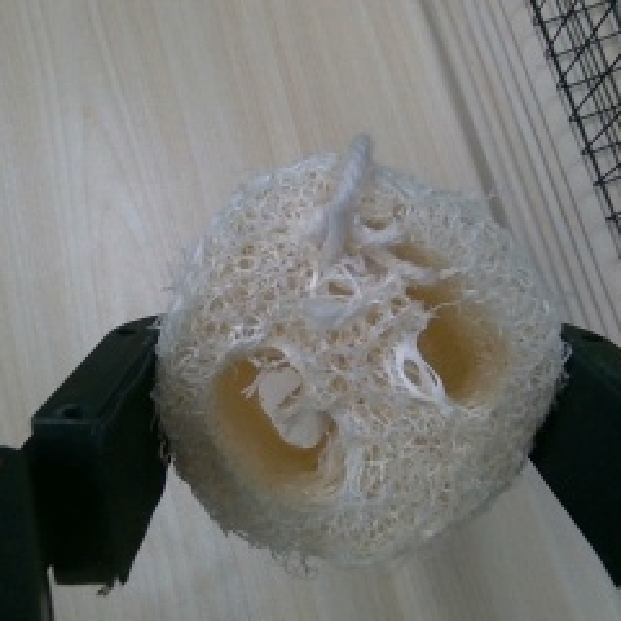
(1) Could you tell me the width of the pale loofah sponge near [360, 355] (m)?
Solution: Roughly 0.051 meters.
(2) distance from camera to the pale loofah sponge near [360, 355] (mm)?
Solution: Roughly 69 millimeters.
